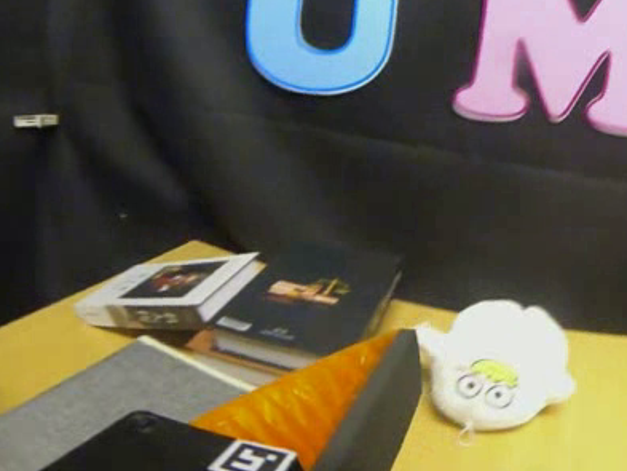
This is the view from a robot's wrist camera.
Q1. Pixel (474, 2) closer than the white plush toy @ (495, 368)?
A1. no

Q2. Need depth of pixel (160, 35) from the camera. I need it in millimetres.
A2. The camera is 935 mm from pixel (160, 35).

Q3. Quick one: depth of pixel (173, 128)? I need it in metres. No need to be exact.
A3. Roughly 1.00 m.

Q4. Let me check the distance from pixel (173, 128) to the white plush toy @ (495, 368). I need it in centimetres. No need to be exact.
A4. My estimate is 77 cm.

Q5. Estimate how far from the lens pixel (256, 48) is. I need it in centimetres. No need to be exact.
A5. I'd estimate 88 cm.

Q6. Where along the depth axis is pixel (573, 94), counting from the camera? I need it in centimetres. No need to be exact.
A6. About 68 cm.

